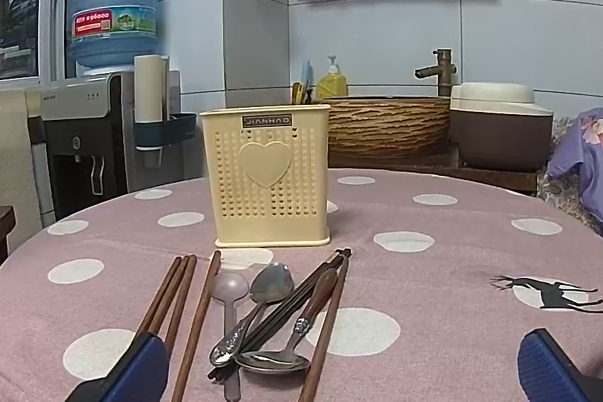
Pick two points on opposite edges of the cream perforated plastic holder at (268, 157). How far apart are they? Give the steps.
True size ≈ 13.1 cm
Opposite edges: (208, 177), (326, 175)
Size in pixels = √((326 - 208)² + (177 - 175)²) = 118 px
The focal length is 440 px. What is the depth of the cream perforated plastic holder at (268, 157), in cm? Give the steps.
Distance from the camera = focal length · true size / size in pixels = 440 · 13.1 / 118 = 48.8 cm
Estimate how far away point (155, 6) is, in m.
1.049
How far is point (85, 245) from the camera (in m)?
0.490
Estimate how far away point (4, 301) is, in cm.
33.6
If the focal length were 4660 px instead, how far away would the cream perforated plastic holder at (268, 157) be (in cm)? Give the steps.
Distance from the camera = focal length · true size / size in pixels = 4660 · 13.1 / 118 = 517.3 cm
